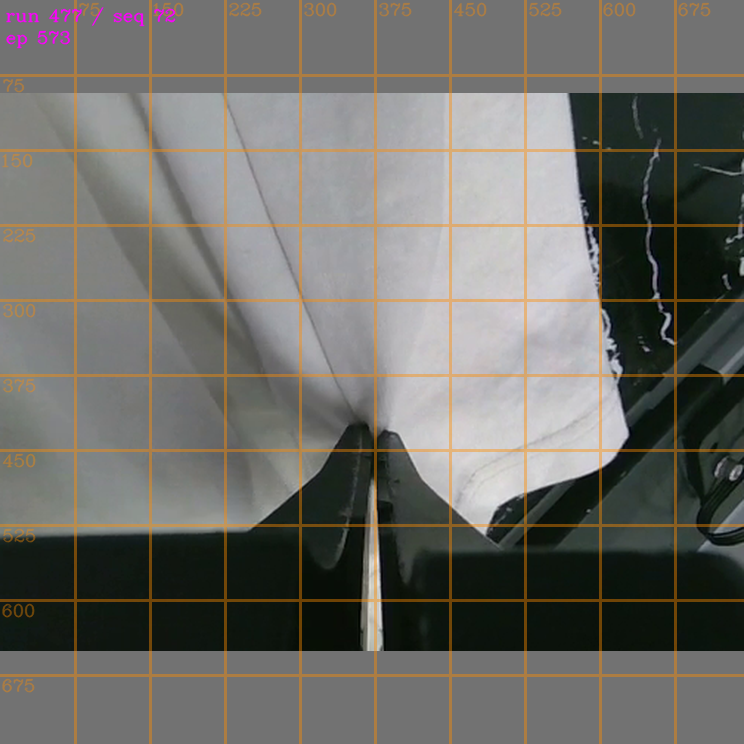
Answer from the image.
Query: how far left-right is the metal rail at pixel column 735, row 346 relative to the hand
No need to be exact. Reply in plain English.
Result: Probably 0.17 meters to the right.
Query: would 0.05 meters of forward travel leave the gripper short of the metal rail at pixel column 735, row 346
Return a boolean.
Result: True
